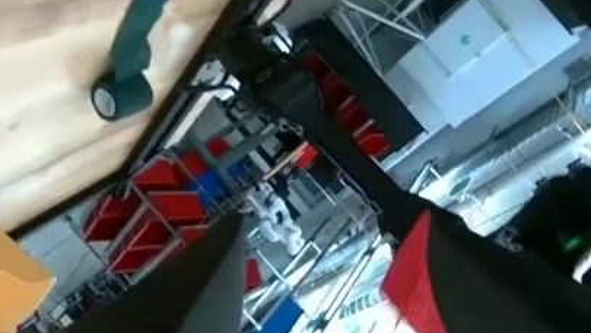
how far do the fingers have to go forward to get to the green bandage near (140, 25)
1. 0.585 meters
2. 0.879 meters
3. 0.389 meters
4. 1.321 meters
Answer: 3
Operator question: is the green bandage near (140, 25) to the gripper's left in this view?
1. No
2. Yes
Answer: 2
